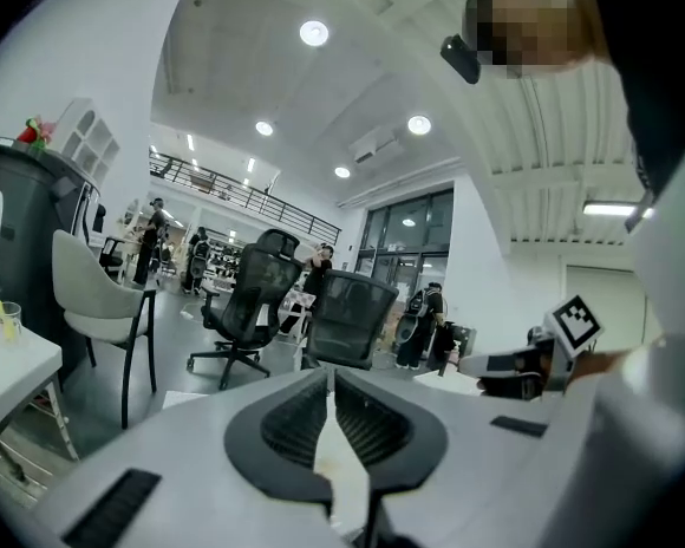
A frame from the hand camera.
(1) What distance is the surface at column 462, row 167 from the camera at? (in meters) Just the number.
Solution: 3.91
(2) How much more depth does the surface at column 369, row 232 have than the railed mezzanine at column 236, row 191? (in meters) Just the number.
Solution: 1.64
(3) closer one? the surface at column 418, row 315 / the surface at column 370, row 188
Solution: surface at column 418, row 315
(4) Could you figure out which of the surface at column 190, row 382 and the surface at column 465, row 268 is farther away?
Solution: surface at column 465, row 268
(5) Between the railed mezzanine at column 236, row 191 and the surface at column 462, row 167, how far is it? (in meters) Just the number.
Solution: 6.83
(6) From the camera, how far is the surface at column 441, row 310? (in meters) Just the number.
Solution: 2.89
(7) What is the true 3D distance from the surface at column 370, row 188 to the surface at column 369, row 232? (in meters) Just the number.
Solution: 1.66
